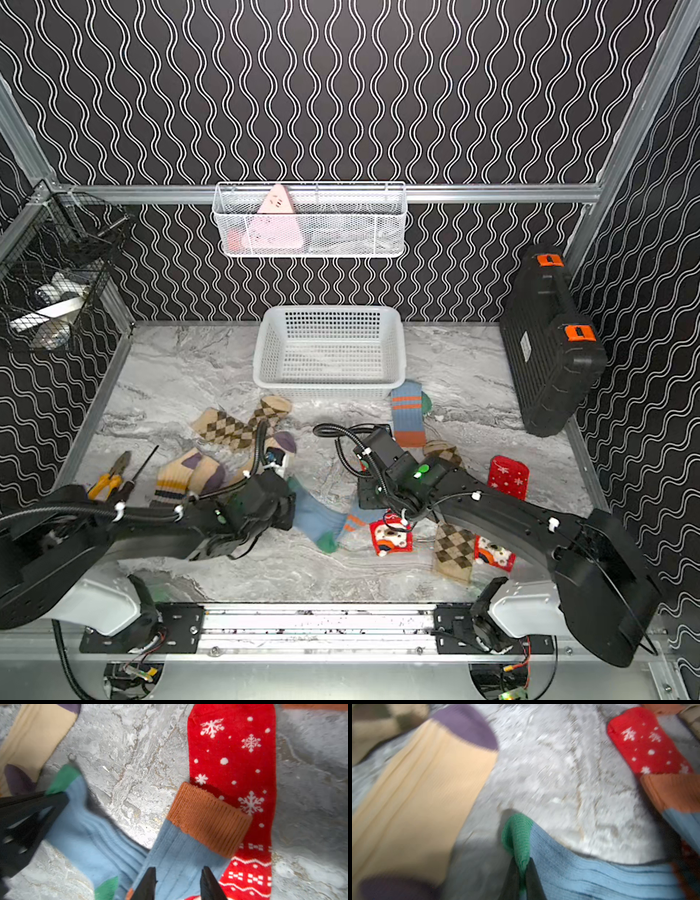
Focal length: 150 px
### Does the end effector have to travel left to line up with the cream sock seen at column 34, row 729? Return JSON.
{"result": true}

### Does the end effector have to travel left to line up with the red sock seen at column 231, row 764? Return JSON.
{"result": false}

